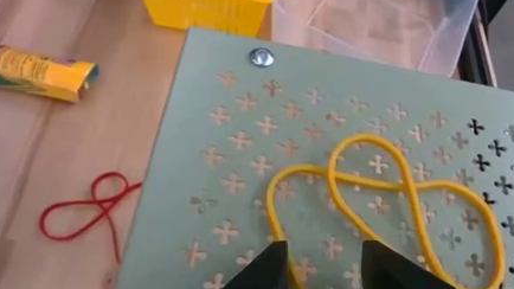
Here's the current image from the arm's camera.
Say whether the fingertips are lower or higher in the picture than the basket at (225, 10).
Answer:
Lower.
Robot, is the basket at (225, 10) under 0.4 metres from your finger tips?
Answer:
Yes.
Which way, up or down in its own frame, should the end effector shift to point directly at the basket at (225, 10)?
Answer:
Up.
